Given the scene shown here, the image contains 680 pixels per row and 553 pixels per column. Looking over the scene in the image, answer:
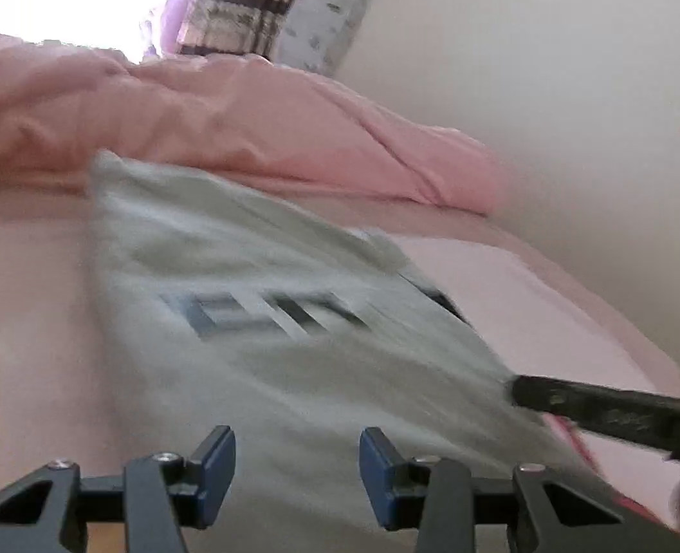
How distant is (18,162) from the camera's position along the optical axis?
0.421m

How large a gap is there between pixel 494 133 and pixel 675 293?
817 mm

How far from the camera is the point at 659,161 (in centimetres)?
109.7

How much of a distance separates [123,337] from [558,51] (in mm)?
1593

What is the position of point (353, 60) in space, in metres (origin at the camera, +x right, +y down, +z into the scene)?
(0.078, -1.051, 2.156)

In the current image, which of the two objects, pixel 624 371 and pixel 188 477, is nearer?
pixel 188 477

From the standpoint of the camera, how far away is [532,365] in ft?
1.441

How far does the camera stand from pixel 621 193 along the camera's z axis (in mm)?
1198

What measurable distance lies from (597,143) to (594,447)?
119.6cm

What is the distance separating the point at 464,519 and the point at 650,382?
23.04 inches

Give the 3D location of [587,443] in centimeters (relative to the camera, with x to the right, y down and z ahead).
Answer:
(21.8, 13.9, 35.6)

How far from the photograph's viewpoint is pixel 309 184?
2.197 ft

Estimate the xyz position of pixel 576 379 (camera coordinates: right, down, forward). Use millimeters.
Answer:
(249, 102, 447)

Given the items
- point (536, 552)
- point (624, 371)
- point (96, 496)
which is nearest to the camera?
point (536, 552)

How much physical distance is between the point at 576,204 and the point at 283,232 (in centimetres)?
125.7

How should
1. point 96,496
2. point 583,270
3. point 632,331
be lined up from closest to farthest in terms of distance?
point 96,496 → point 632,331 → point 583,270

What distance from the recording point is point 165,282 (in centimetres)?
26.2

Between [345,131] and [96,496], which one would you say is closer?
[96,496]

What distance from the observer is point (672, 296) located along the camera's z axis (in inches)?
42.41

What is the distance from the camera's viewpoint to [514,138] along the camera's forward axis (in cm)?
149.7

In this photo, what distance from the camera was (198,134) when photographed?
569 mm

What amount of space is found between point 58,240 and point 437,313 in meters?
0.331

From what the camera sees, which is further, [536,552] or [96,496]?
[96,496]
